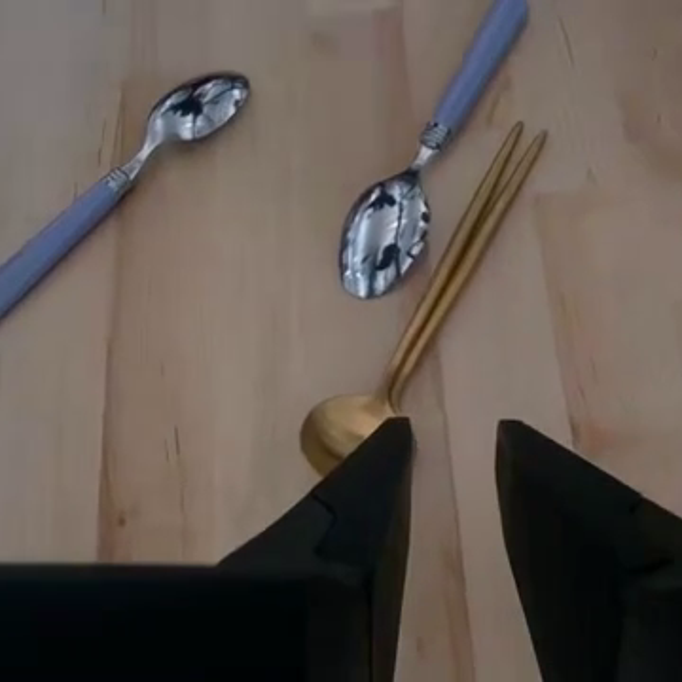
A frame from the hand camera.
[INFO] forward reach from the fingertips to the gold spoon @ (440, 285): 0.148 metres.
